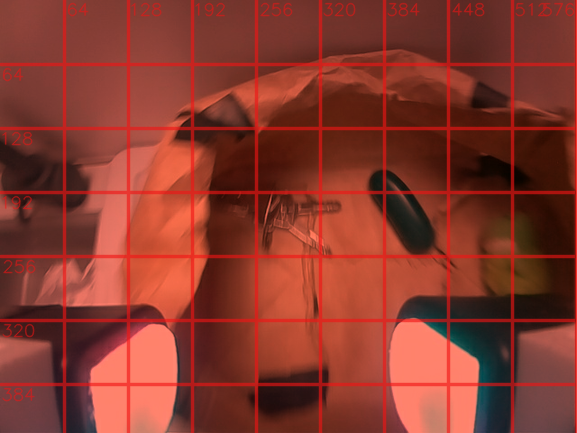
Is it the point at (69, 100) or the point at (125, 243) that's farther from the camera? the point at (69, 100)
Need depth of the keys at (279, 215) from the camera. about 9.5 inches
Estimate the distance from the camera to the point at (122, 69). about 7.5 inches
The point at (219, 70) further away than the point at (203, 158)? yes
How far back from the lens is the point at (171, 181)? about 4.9 inches
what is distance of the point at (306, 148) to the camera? about 9.4 inches
